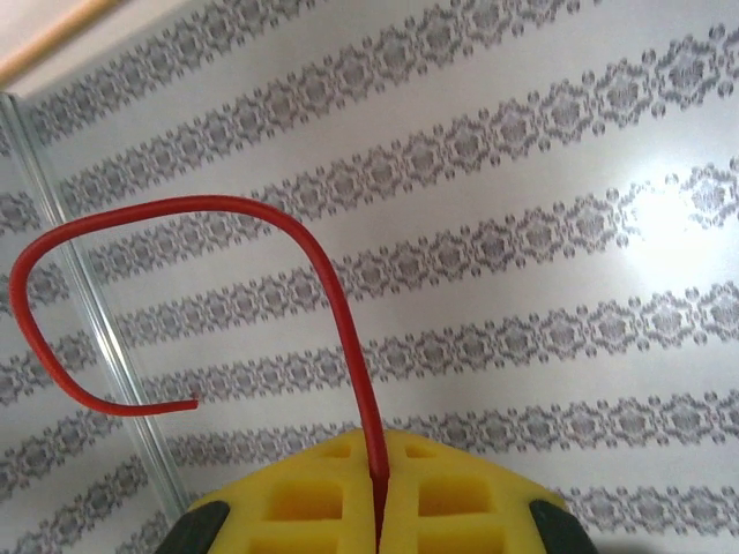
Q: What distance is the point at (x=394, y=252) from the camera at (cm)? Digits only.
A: 64.4
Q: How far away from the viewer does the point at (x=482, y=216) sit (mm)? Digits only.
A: 588
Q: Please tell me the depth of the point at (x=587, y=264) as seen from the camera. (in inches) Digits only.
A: 21.9
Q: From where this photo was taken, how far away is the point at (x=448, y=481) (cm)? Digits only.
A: 7.1
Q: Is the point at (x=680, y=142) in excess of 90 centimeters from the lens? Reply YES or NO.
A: NO
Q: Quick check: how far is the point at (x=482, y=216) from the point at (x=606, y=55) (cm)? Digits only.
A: 22.1
